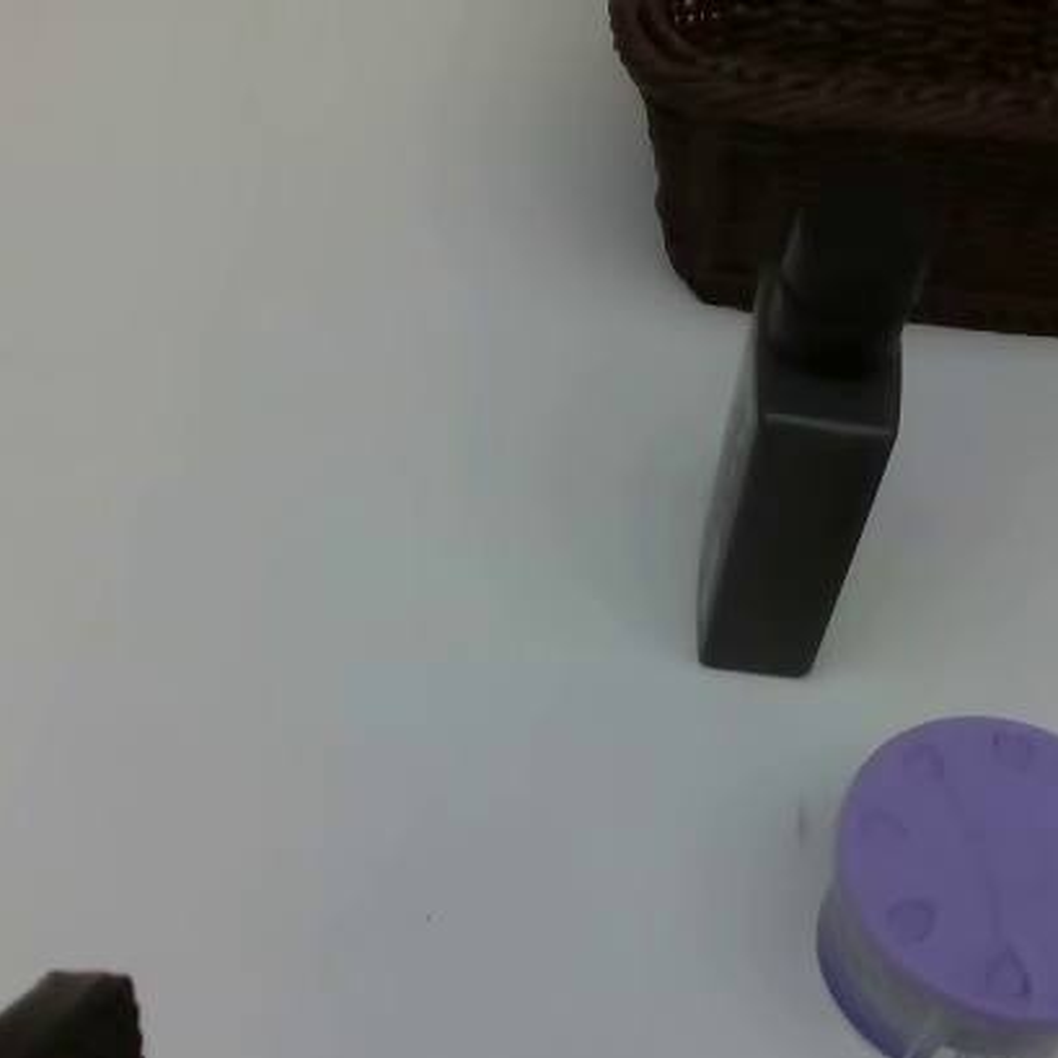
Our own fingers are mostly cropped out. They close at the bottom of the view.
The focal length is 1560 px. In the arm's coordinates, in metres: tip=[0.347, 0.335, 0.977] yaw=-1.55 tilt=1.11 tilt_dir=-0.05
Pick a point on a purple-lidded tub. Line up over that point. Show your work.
Purple-lidded tub: pixel (999, 893)
Spot straight below the gripper: below the image
Error right in the image ≈ 0.114 m
Error up in the image ≈ 0.122 m
Image right, in the arm's axes = (cos(yaw), sin(yaw)) = (cos(-1.55), sin(-1.55)) = (0.021, -1.000)
Image up, in the arm's axes = (-sin(yaw), cos(yaw)) = (1.000, 0.021)
Move = error right × image right + error up × image up = 0.114 × (0.021, -1.000) + 0.122 × (1.000, 0.021) = (0.124, -0.111) m
New position = tip + move = (0.347, 0.335) + (0.124, -0.111) = (0.471, 0.224) m
Distance to move = √(0.124² + (-0.111)²) = 0.166 m
Already lined up (within 0.02 m)? 0.166 ≥ 0.02, so no
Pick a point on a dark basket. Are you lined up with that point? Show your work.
Dark basket: pixel (1038, 182)
Spot straight below the gripper: below the image
Error right in the image ≈ 0.151 m
Error up in the image ≈ 0.340 m
Image right, in the arm's axes = (cos(yaw), sin(yaw)) = (cos(-1.55), sin(-1.55)) = (0.021, -1.000)
Image up, in the arm's axes = (-sin(yaw), cos(yaw)) = (1.000, 0.021)
Move = error right × image right + error up × image up = 0.151 × (0.021, -1.000) + 0.340 × (1.000, 0.021) = (0.343, -0.144) m
New position = tip + move = (0.347, 0.335) + (0.343, -0.144) = (0.690, 0.191) m
Distance to move = √(0.343² + (-0.144)²) = 0.372 m
Lined up (within 0.02 m)? 0.372 ≥ 0.02, so no
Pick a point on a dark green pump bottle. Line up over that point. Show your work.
Dark green pump bottle: pixel (803, 495)
Spot straight below the gripper: below the image
Error right in the image ≈ 0.069 m
Error up in the image ≈ 0.208 m
Image right, in the arm's axes = (cos(yaw), sin(yaw)) = (cos(-1.55), sin(-1.55)) = (0.021, -1.000)
Image up, in the arm's axes = (-sin(yaw), cos(yaw)) = (1.000, 0.021)
Move = error right × image right + error up × image up = 0.069 × (0.021, -1.000) + 0.208 × (1.000, 0.021) = (0.209, -0.065) m
New position = tip + move = (0.347, 0.335) + (0.209, -0.065) = (0.556, 0.270) m
Distance to move = √(0.209² + (-0.065)²) = 0.219 m
Already lined up (within 0.02 m)? 0.219 ≥ 0.02, so no
